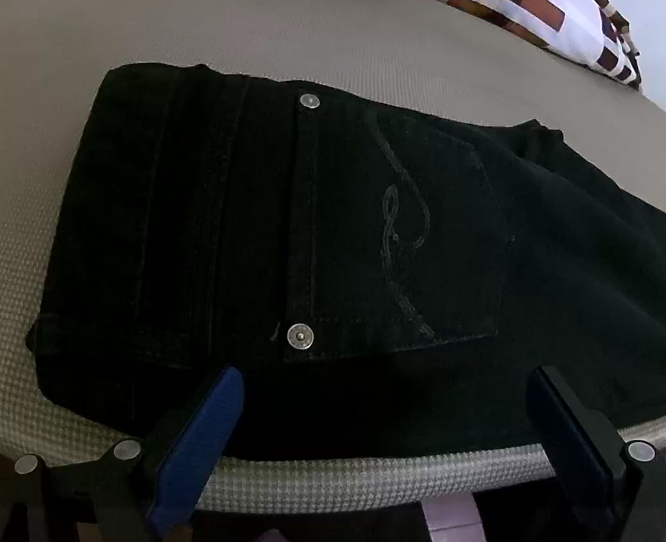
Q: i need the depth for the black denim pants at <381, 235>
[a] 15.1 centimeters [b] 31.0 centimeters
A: [a] 15.1 centimeters
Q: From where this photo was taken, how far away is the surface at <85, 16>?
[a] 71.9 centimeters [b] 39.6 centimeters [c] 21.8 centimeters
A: [c] 21.8 centimeters
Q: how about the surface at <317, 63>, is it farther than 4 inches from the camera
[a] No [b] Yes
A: [b] Yes
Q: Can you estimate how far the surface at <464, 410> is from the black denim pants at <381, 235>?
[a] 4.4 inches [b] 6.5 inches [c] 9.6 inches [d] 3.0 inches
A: [d] 3.0 inches
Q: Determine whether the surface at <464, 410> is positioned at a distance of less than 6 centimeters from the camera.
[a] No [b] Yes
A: [a] No
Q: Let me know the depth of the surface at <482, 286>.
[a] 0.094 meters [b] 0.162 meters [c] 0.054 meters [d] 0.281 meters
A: [b] 0.162 meters
